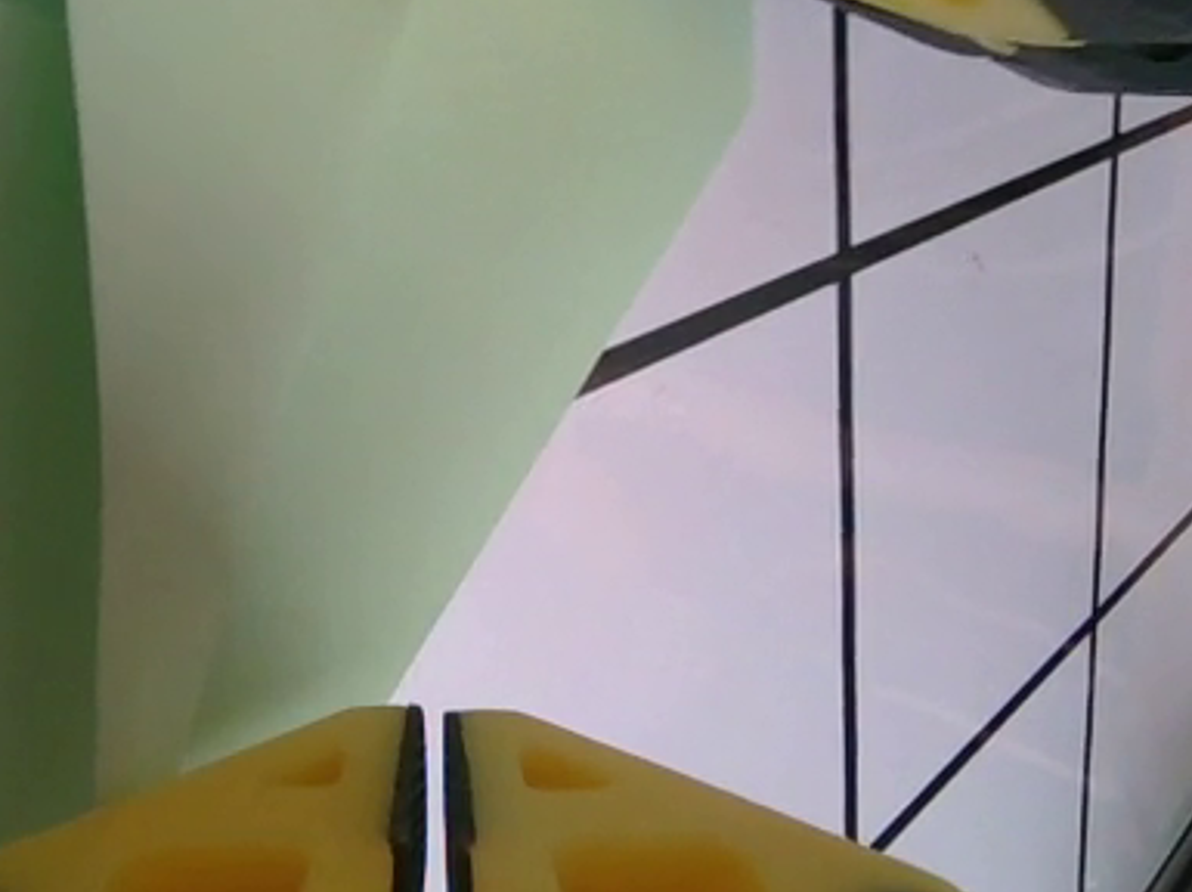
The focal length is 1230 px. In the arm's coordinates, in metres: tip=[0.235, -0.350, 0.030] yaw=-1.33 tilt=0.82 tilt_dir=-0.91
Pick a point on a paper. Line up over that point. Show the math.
Paper: at (413, 100)
Where the gripper would land: (266, 673)
Gap right in the picture ~ 0.017 m
Gap up in the picture ~ 0.051 m
Picture right, in the arm's axes = (cos(yaw), sin(yaw)) = (cos(-1.33), sin(-1.33)) = (0.238, -0.971)
Picture up, in the arm's axes = (-sin(yaw), cos(yaw)) = (0.971, 0.238)
Move = gap right * picture right + gap up * picture up = 0.017 * (0.238, -0.971) + 0.051 * (0.971, 0.238) = (0.054, -0.004) m
Goal = tip + move = (0.235, -0.350) + (0.054, -0.004) = (0.289, -0.354) m
Distance to move = sqrt(0.054**2 + (-0.004)**2) = 0.054 m
Lined up before the move (within 0.02 m)? 0.054 >= 0.02, so no
